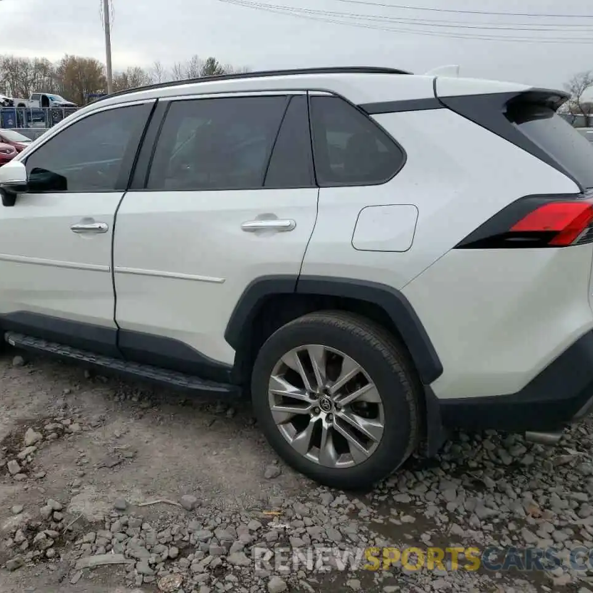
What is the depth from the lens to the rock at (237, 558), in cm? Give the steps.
Edge pixels: (227, 559), (250, 561)
Actual size across the view ≈ 9.2 cm
Size in the image = √((250 − 227)² + (561 − 559)²) = 23 px
Focal length ≈ 600 px
Depth = focal length × actual size ÷ size in the image = 600 × 9.2 ÷ 23 = 240.0 cm
